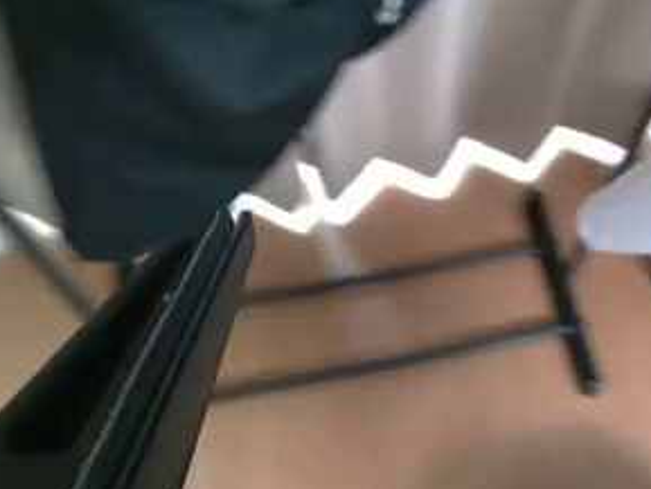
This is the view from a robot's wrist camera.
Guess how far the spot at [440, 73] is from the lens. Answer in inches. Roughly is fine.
Around 44 in
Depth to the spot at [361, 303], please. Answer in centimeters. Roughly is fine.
Around 136 cm
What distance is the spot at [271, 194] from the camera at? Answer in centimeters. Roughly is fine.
Around 138 cm
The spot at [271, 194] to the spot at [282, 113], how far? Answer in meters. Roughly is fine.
Around 0.76 m
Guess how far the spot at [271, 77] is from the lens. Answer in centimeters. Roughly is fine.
Around 57 cm
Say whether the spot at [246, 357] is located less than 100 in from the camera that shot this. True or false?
True
